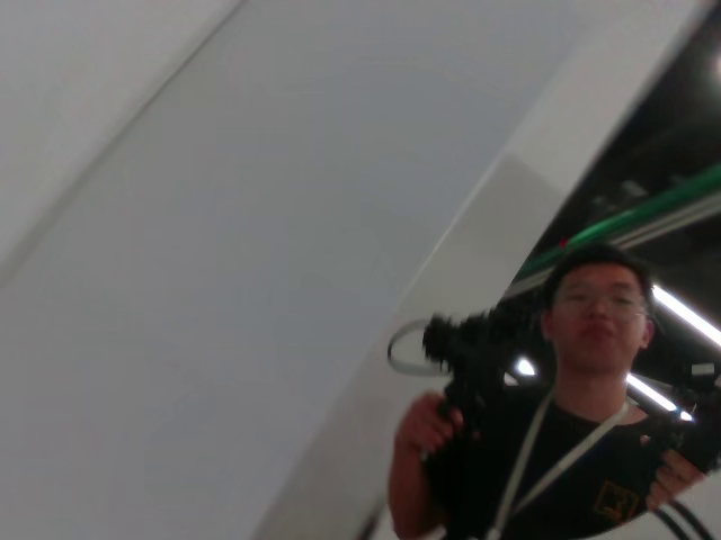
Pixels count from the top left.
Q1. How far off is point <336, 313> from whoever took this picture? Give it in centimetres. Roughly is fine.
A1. About 74 cm

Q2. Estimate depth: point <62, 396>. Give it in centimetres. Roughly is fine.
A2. About 69 cm

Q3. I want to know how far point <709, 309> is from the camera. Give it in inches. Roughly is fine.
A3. About 118 in

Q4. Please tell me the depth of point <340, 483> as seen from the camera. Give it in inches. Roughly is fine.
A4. About 54 in

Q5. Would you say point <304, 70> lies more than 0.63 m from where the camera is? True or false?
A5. True

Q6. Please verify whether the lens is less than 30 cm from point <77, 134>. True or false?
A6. False

